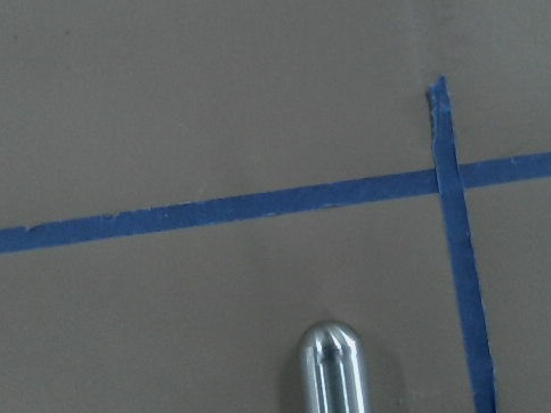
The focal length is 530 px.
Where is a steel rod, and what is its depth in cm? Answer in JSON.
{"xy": [338, 404], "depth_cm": 20.0}
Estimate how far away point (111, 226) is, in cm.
20.8
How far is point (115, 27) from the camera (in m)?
0.214
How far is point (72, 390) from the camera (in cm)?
20.4
